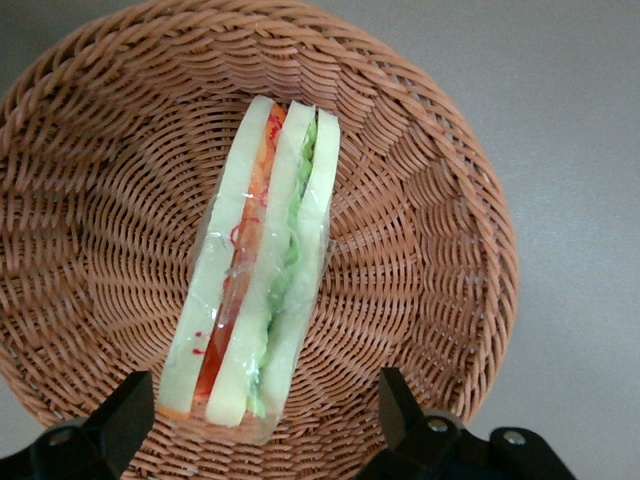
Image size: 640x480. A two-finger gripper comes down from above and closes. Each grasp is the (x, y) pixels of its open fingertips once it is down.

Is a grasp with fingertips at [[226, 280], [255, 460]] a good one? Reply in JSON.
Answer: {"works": false, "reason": "slips"}

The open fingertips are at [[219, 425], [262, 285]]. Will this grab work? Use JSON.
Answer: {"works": false, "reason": "slips"}

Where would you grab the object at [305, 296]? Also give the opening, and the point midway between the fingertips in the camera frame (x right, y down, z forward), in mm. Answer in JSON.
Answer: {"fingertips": [[155, 341], [323, 379]], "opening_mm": 68, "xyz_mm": [-33, 46, 154]}

